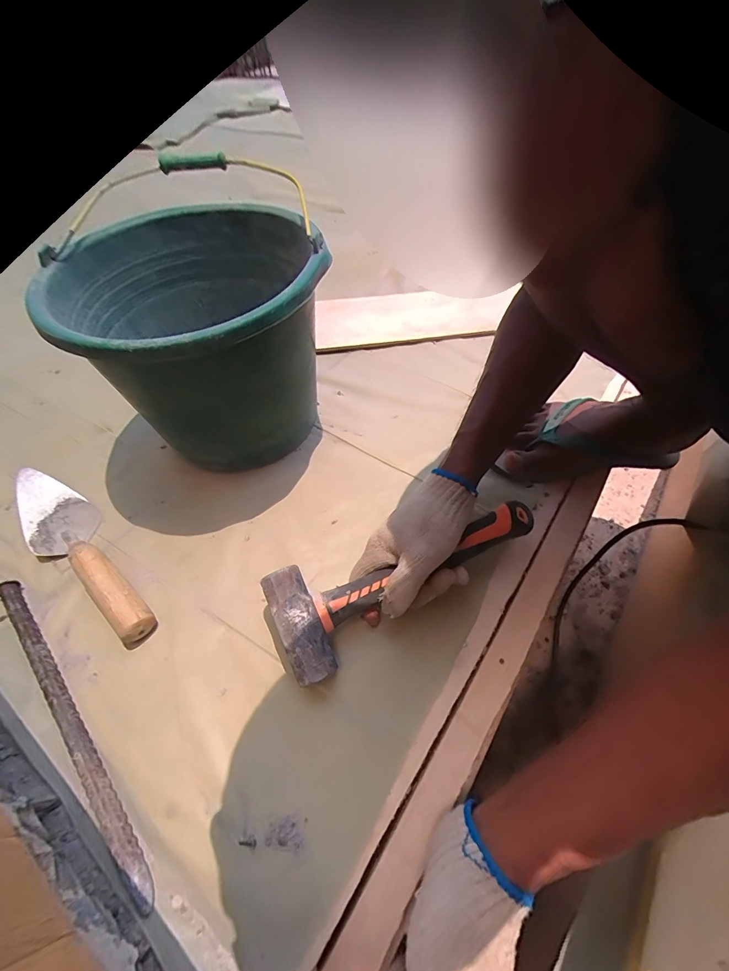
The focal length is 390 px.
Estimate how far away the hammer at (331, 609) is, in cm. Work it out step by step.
Edges: (266, 607), (531, 529)
Actual size parallel to the image plane ≈ 27.2 cm
Size in pixels = sqrt((531 - 266)^2 + (607 - 529)^2) = 276 px
Distance = focal length * actual size / size in pixels = 390 * 27.2 / 276 = 38.4 cm
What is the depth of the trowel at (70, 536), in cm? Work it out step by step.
Edges: (15, 483), (157, 626)
Actual size parallel to the image plane ≈ 22.0 cm
Size in pixels = sqrt((157 - 15)^2 + (626 - 483)^2) = 202 px
Distance = focal length * actual size / size in pixels = 390 * 22.0 / 202 = 42.5 cm
